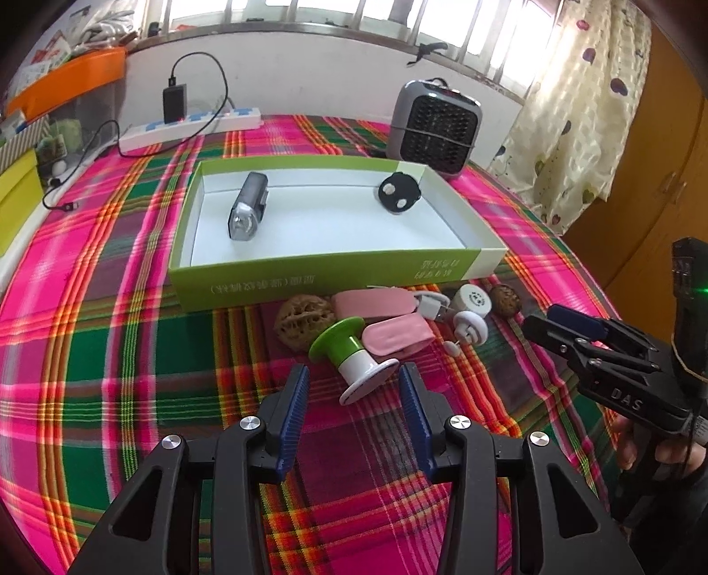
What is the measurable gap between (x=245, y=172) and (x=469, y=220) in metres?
0.214

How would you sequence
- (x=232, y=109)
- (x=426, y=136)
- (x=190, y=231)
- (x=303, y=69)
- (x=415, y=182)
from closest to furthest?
1. (x=190, y=231)
2. (x=415, y=182)
3. (x=426, y=136)
4. (x=232, y=109)
5. (x=303, y=69)

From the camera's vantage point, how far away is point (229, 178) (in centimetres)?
21.6

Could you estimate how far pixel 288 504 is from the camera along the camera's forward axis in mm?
94

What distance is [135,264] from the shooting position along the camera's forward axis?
153mm

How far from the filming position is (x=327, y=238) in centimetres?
20.7

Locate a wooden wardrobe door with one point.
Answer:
(654, 176)

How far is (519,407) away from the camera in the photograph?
147mm

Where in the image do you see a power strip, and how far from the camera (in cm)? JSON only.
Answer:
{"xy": [190, 128], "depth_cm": 31.1}

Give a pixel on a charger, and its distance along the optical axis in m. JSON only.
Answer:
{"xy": [173, 102], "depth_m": 0.274}

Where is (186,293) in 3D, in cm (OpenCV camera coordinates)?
(-9.1, -0.4, 13.0)

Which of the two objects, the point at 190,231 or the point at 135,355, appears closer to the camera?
the point at 135,355

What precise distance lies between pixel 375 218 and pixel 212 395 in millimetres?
195

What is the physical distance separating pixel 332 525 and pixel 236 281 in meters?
0.130

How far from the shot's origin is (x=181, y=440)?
0.063 m

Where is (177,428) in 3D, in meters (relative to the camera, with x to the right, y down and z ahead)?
(-0.085, 0.062, 0.102)

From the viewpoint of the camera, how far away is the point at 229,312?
0.149 meters

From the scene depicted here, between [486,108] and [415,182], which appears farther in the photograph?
[486,108]

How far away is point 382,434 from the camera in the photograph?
124mm

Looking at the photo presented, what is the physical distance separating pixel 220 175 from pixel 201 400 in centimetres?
19.7
